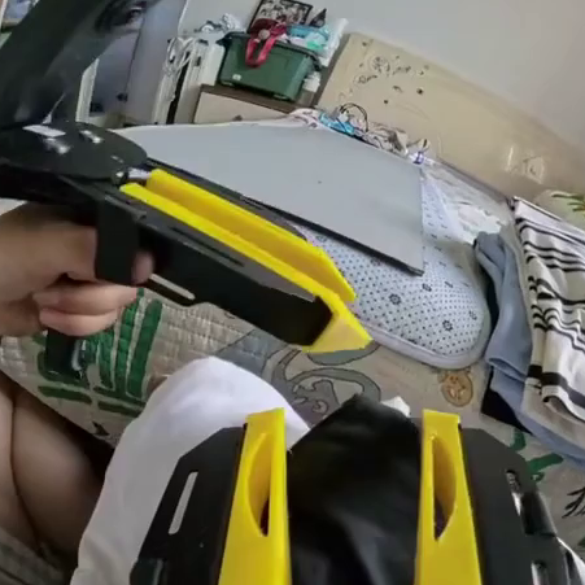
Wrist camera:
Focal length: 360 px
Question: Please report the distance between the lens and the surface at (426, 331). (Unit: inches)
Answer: About 13.3 in.

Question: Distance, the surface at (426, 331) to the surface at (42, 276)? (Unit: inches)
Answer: About 12.2 in apart.

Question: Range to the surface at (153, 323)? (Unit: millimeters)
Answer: Roughly 324 mm from the viewpoint.

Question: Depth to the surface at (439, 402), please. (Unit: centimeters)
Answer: I'd say 33.1 cm.

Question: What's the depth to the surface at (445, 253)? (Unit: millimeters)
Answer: The depth is 517 mm.

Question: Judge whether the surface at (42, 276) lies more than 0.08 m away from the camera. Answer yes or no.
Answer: Yes

